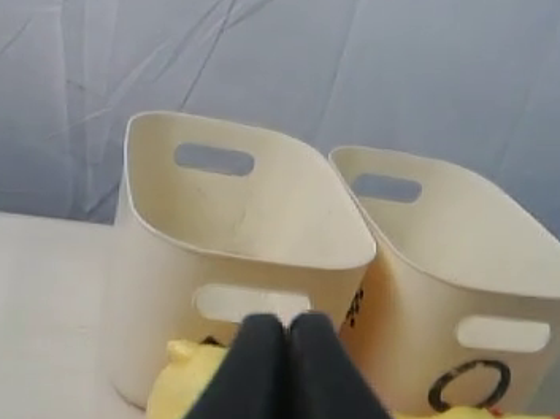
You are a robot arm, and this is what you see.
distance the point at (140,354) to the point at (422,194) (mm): 360
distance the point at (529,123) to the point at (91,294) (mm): 606
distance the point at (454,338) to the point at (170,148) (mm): 302
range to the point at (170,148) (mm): 705
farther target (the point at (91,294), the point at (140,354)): point at (91,294)
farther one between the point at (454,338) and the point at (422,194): point at (422,194)
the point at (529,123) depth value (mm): 995
